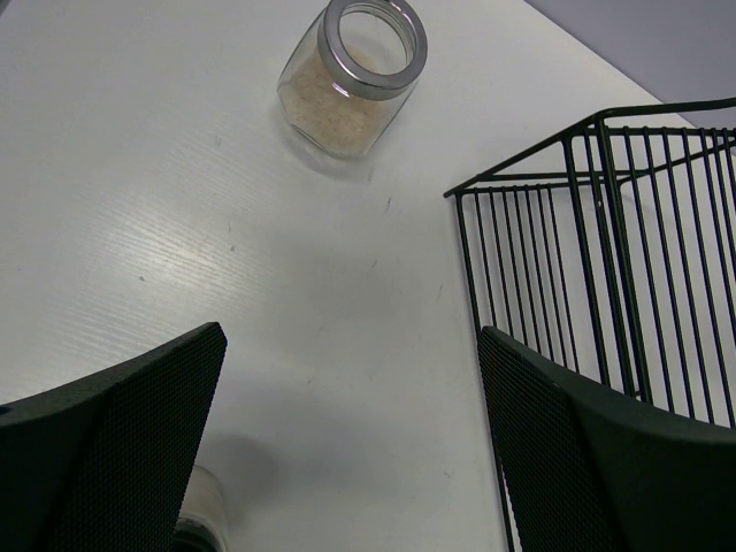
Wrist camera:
**Question:** Does the pale-filled jar located at (351, 78) sit beyond the 18 inches mark from the camera?
**Answer:** no

**Question:** Measure pixel (178, 508) to the pale-filled jar located at (351, 78), straight line. No need to be exact.
**Answer:** I get 9 inches.

**Question:** How far away does pixel (358, 108) sit from the point where this was shot? No need to be exact.
**Answer:** Somewhere near 11 inches.

**Question:** What's the distance to pixel (365, 55) from the camera position? No need to be exact.
**Answer:** 11 inches or so.

